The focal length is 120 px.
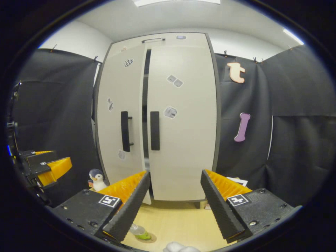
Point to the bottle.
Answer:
(140, 231)

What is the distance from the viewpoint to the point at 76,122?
0.769 metres

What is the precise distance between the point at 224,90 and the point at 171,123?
29.58 inches

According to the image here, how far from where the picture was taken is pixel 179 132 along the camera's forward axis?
1.075 ft

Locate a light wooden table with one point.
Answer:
(175, 224)

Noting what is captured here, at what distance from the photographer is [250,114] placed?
771 mm

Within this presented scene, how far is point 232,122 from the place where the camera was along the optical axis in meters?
0.818

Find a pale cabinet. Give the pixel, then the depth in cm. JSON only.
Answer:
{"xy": [158, 119], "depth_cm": 30.5}

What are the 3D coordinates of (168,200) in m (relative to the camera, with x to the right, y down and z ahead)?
(-0.002, 0.328, 0.349)

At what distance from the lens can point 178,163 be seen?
1.095ft

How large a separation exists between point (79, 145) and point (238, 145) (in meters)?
1.453

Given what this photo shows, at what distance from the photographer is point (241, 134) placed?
2.658ft

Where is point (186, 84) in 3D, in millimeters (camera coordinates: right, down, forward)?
(57, -146, 321)

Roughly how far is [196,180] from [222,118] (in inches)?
26.33

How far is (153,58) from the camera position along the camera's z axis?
1.045ft

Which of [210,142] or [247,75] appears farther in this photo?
[247,75]

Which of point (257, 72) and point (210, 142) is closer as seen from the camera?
point (210, 142)

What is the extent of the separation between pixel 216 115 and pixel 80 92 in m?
1.129

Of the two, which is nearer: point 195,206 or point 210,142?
point 210,142

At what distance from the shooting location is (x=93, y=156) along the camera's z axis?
936 millimetres
